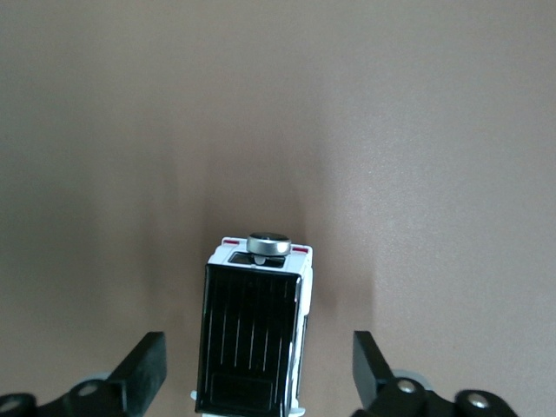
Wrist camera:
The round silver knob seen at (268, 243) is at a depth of 6 inches.
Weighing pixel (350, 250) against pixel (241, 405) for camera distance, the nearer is pixel (241, 405).
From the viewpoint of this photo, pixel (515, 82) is 7 inches away.
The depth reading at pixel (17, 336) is 8 inches.
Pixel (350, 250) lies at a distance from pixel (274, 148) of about 3 inches.
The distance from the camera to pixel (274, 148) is 7 inches.
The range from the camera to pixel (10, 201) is 8 inches.
